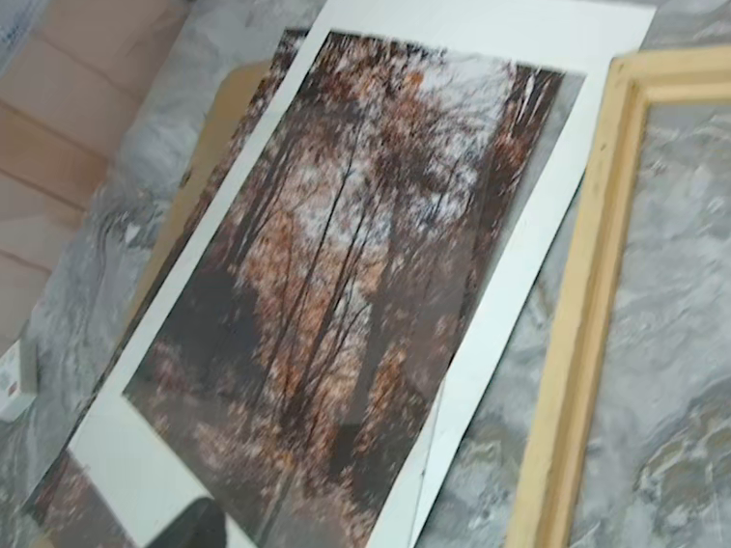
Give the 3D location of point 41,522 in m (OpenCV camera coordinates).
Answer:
(-0.218, 0.156, 0.543)

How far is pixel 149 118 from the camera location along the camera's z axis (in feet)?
2.235

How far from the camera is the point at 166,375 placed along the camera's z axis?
511 mm

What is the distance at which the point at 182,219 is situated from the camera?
574 millimetres

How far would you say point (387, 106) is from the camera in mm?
458

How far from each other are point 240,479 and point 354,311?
11.2 centimetres

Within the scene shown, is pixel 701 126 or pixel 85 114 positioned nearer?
pixel 701 126

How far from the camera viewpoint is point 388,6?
1.643ft

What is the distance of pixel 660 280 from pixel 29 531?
0.474 metres

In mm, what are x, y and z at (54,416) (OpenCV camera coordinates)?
(-233, 96, 588)

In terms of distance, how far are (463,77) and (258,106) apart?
211 millimetres

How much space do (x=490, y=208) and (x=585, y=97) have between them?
0.274 ft

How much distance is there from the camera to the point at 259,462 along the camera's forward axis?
424mm

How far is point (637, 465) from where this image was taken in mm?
278

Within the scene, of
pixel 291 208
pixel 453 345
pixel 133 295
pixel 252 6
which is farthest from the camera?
pixel 252 6

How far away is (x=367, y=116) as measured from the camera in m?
0.470

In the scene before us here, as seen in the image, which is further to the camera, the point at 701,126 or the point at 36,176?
the point at 36,176

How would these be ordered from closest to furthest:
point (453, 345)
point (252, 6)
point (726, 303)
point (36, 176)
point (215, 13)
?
1. point (726, 303)
2. point (453, 345)
3. point (252, 6)
4. point (215, 13)
5. point (36, 176)

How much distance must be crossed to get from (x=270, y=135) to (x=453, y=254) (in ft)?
0.736

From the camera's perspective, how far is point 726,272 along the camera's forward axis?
0.274 metres

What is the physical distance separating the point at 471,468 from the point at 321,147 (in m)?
0.253

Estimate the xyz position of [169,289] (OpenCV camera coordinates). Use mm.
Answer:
(-144, 6, 547)

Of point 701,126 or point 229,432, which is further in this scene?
point 229,432
